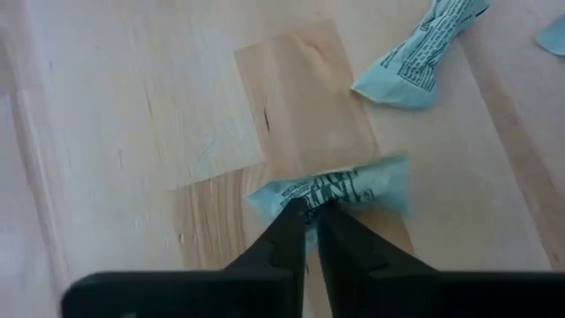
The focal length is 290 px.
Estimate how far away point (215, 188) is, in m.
0.115
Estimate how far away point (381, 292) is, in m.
0.049
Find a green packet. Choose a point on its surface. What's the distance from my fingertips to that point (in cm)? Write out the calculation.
Where the fingertips would meet: pixel (311, 211), depth ~ 11.0 cm
Green packet: pixel (369, 185), depth ~ 9.8 cm
Forward = object depth - fingertip depth = 9.8 - 11.0 = -1.2 cm
Right of the fingertips ~ 1.9 cm
Down from the fingertips ~ -1.1 cm
Distance = sqrt(forward**2 + right**2 + down**2) = sqrt((-1.2)**2 + 1.9**2 + (-1.1)**2) = 2.5 cm
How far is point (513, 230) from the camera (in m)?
0.103
